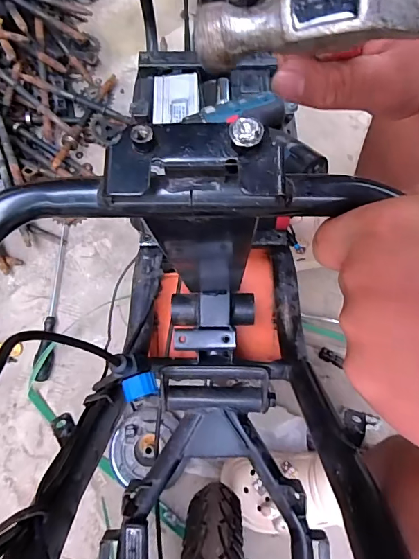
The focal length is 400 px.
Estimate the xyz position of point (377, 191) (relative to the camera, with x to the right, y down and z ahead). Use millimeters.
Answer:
(72, -39, 170)

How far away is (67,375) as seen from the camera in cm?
74.3

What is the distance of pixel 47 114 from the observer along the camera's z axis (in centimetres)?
83.5

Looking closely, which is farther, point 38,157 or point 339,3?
point 38,157

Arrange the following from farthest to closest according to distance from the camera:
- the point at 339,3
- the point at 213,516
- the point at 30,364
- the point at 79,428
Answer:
the point at 30,364
the point at 213,516
the point at 79,428
the point at 339,3

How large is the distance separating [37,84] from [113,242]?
375 millimetres

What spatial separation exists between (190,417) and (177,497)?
0.295 meters

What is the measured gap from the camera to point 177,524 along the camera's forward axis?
66.3 cm

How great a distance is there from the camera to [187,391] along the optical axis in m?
0.473

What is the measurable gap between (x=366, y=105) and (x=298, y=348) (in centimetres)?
32.5

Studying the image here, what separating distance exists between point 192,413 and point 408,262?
0.374 metres

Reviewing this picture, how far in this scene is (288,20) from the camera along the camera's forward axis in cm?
13.6

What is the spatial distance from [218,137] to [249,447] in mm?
386

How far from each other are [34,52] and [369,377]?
966mm

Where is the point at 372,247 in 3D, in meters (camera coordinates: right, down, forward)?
(0.059, -0.013, 0.144)

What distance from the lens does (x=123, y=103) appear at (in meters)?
0.912

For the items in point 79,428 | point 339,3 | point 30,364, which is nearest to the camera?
point 339,3

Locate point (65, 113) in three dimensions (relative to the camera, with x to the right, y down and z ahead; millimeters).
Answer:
(-321, -376, 879)

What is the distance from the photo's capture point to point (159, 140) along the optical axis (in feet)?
0.521

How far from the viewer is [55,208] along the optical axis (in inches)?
7.02

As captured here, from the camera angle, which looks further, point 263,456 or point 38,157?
point 38,157

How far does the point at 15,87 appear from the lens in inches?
31.99

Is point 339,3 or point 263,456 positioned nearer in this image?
point 339,3
